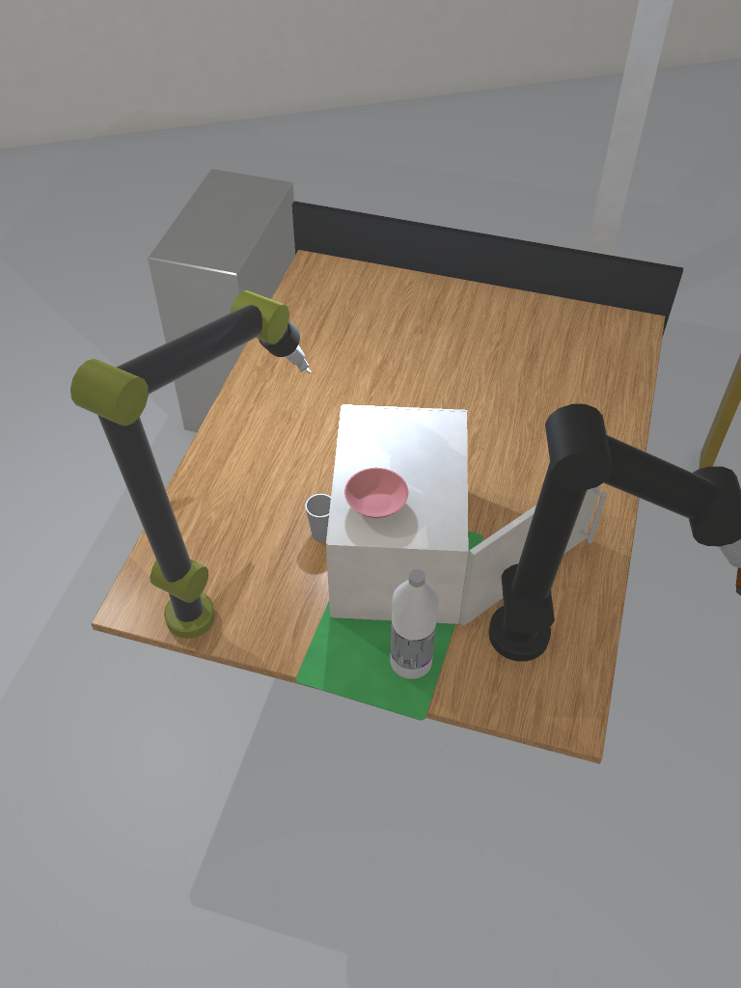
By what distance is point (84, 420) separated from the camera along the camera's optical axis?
130.82 inches

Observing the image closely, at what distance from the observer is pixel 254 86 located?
4485 millimetres

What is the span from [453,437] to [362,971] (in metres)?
1.251

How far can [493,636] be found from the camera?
2.002 m

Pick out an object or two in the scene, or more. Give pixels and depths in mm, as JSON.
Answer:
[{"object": "cup", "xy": [318, 515], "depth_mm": 2197}, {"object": "bowl", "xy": [376, 492], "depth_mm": 1941}]

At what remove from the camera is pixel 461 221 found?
4073mm

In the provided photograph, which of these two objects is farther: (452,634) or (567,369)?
(567,369)

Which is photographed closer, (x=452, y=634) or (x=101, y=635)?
(x=452, y=634)

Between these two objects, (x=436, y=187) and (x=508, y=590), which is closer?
(x=508, y=590)

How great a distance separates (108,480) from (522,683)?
1.722 meters

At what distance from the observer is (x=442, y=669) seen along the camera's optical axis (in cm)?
199.0

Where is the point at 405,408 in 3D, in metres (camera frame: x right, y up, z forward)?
(0.077, 0.188, 2.098)

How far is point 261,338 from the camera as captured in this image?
183.9cm

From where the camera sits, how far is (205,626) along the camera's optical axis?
2.027 m

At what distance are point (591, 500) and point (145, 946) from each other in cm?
146.5

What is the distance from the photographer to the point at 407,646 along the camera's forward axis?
6.154 ft

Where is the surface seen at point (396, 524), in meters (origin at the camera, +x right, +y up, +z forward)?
(0.051, -0.060, 1.894)

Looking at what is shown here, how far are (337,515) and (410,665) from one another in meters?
0.338
